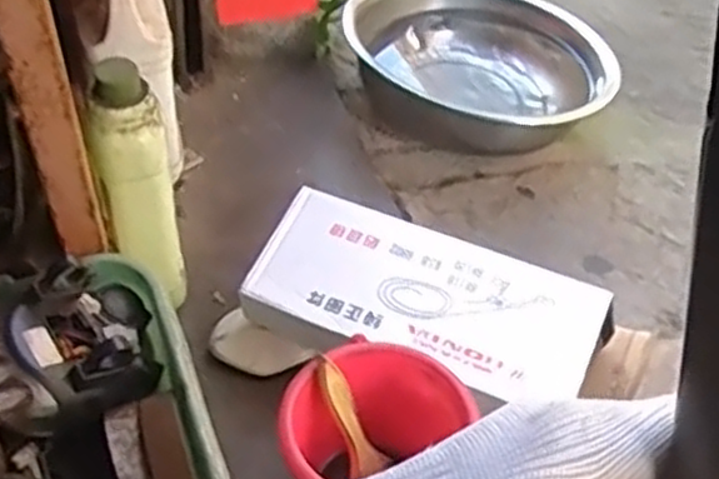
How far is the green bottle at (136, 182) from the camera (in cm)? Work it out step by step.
Edge pixels: (112, 57), (176, 309)
Physical size ~ 23.0 cm
Apparent size = sqrt((176 - 112)**2 + (309 - 57)**2) = 260 px
Focal length ~ 880 px
Distance from the camera = focal length * physical size / apparent size = 880 * 23.0 / 260 = 77.8 cm
